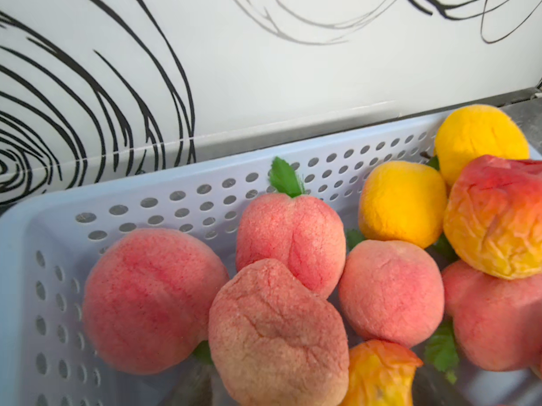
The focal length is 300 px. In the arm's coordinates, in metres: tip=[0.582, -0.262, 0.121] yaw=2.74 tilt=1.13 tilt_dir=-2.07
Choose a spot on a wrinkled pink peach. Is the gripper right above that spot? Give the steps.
Wrinkled pink peach: pixel (156, 280)
Going straight down, the gripper lands at: (294, 391)
Gap right in the image ~ -0.067 m
Gap up in the image ~ 0.042 m
Image right, in the arm's axes = (cos(yaw), sin(yaw)) = (cos(2.74), sin(2.74)) = (-0.920, 0.391)
Image up, in the arm's axes = (-sin(yaw), cos(yaw)) = (-0.391, -0.920)
Move = gap right * image right + gap up * image up = -0.067 * (-0.920, 0.391) + 0.042 * (-0.391, -0.920) = (0.045, -0.065) m
New position = tip + move = (0.582, -0.262) + (0.045, -0.065) = (0.627, -0.327) m
Distance to move = sqrt(0.045**2 + (-0.065)**2) = 0.079 m
Lined up (within 0.02 m)? 0.079 >= 0.02, so no
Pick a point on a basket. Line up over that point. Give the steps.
Basket: pixel (50, 396)
Going straight down, the gripper lands at: (294, 391)
Gap right in the image ~ -0.092 m
Gap up in the image ~ -0.002 m
Image right, in the arm's axes = (cos(yaw), sin(yaw)) = (cos(2.74), sin(2.74)) = (-0.920, 0.391)
Image up, in the arm's axes = (-sin(yaw), cos(yaw)) = (-0.391, -0.920)
Move = gap right * image right + gap up * image up = -0.092 * (-0.920, 0.391) + (-0.002) * (-0.391, -0.920) = (0.085, -0.034) m
New position = tip + move = (0.582, -0.262) + (0.085, -0.034) = (0.667, -0.296) m
Distance to move = sqrt(0.085**2 + (-0.034)**2) = 0.092 m
Lined up before moving (within 0.02 m)? 0.092 >= 0.02, so no
